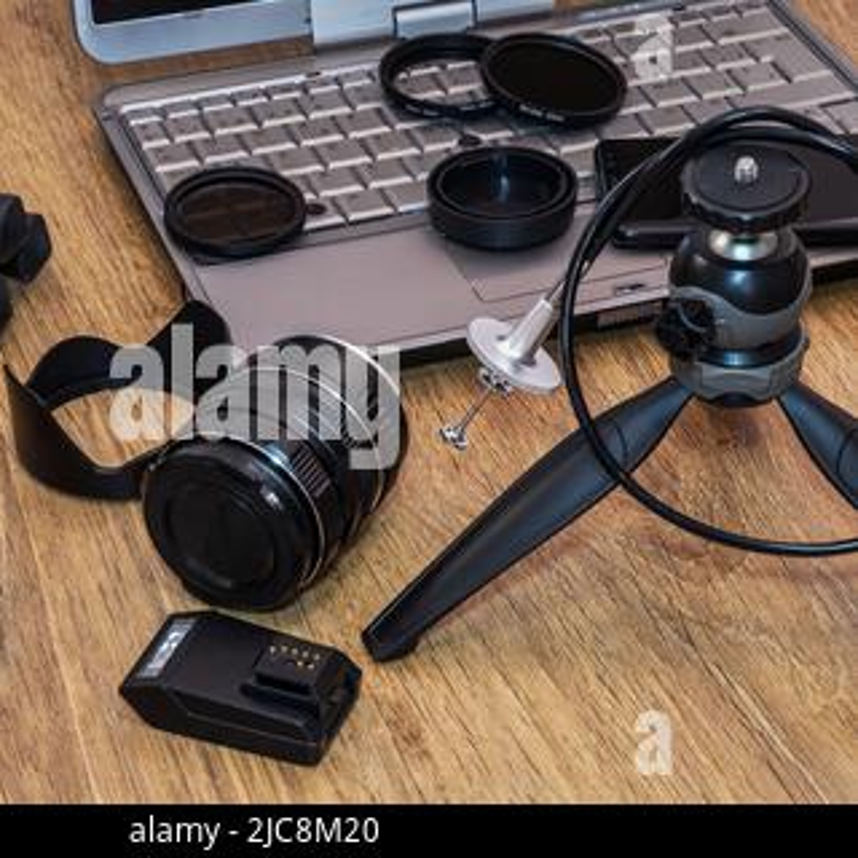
The black camera lens or the lens adapter ring at column 502, row 197, farther from camera?
A. the black camera lens B. the lens adapter ring
=> B.
how long is the lens adapter ring at column 502, row 197 actually, not in the image
A. 0.150 metres B. 0.052 metres C. 0.254 metres D. 0.089 metres
=> B.
For a 0.1 metres opening, is the black camera lens narrow enough?
A. No B. Yes
=> B.
What is the maximum extent of the black camera lens?
A. 0.197 metres B. 0.044 metres C. 0.021 metres D. 0.093 metres
=> D.
